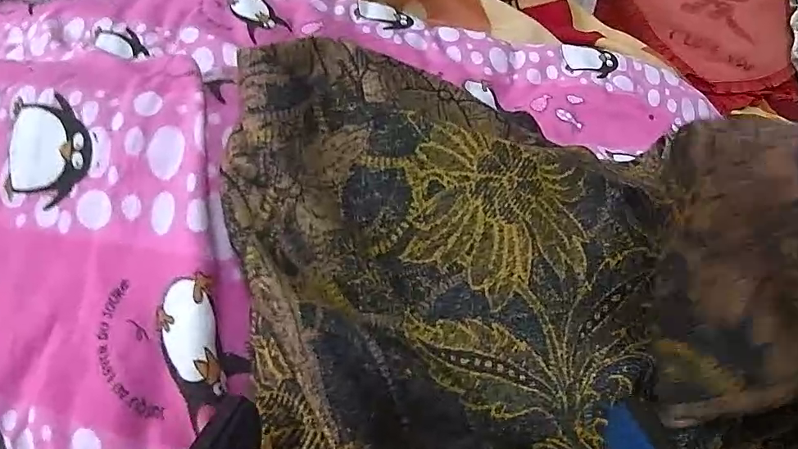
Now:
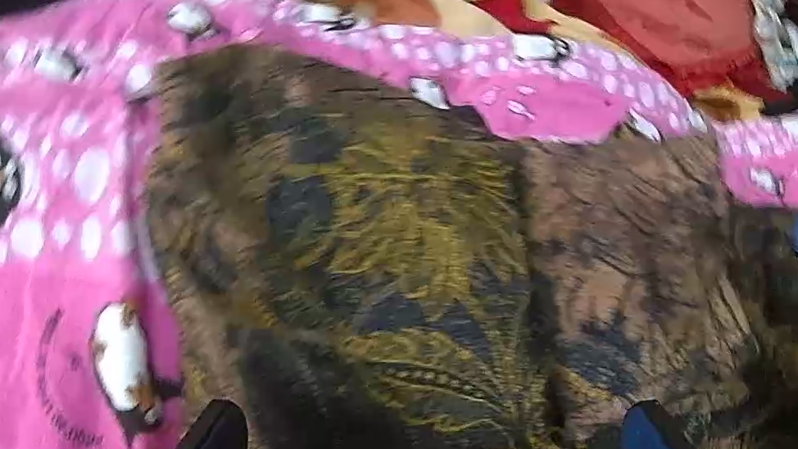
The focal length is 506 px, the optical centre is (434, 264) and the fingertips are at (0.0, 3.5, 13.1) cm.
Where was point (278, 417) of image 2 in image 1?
[349, 394]
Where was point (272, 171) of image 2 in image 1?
[351, 161]
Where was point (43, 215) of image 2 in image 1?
[113, 187]
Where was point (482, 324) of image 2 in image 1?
[540, 318]
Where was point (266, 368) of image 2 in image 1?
[339, 347]
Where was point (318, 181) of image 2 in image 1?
[394, 173]
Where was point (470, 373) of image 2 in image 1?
[526, 364]
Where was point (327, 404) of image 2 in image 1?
[394, 384]
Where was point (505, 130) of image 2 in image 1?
[556, 137]
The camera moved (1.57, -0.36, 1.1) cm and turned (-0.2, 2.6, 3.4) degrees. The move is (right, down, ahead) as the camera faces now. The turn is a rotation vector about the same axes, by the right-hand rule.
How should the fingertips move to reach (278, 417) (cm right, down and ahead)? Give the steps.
In image 1: (349, 394)
Lens distortion: too large to triangulate
Estimated depth ≈ 14.0 cm
Right of the camera ≈ -4.6 cm
Down from the camera ≈ 4.5 cm
From the fingertips = (right, down, depth) - fingertips = (-4.6, 4.5, 14.0) - (0.0, 3.5, 13.1) = (-4.6, 1.0, 0.9) cm
Between the fingers? maybe
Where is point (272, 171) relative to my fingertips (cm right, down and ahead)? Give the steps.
In image 1: (351, 161)
Lens distortion: too large to triangulate
Estimated depth ≈ 17.0 cm
Right of the camera ≈ -5.7 cm
Down from the camera ≈ -3.3 cm
From the fingertips = (right, down, depth) - fingertips = (-5.7, -3.3, 17.0) - (0.0, 3.5, 13.1) = (-5.7, -6.8, 3.9) cm
Between the fingers? no
